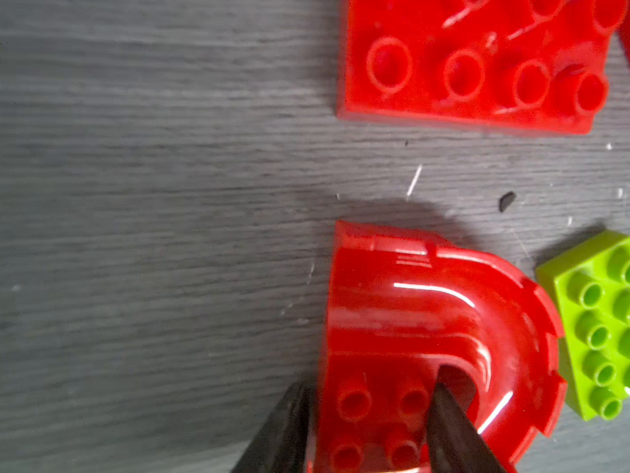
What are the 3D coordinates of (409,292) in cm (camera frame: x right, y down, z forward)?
(2.7, 1.4, 7.8)

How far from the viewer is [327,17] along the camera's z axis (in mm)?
74

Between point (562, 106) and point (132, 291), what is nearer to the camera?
point (562, 106)

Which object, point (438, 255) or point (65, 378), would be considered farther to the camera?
point (65, 378)

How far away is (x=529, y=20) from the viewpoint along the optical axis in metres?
0.06

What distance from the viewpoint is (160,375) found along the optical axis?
0.316ft

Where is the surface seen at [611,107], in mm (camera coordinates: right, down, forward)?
(97, -40, 81)

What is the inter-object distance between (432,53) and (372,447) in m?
0.09

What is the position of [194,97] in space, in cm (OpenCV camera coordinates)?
(-2.9, -3.2, 7.8)

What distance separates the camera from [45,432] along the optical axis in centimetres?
9.9

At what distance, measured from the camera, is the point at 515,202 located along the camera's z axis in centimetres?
8.7

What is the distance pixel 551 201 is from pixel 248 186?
0.10 metres

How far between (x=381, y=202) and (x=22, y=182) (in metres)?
0.09

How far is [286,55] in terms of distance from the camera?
0.08m

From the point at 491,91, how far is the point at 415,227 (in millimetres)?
40

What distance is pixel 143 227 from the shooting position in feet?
0.28

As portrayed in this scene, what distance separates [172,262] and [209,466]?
0.07 meters

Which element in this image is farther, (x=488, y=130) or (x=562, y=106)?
(x=488, y=130)

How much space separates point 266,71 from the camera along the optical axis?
7.7cm

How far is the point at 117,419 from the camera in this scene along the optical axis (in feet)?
0.33

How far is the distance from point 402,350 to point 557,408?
5.5cm
